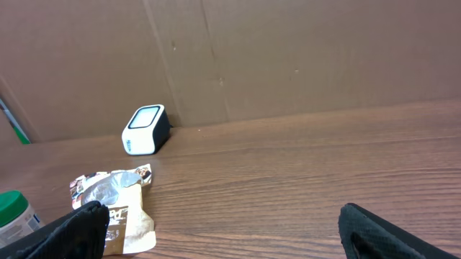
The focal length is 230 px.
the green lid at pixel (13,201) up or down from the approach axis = down
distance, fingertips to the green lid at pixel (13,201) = 41.3 cm
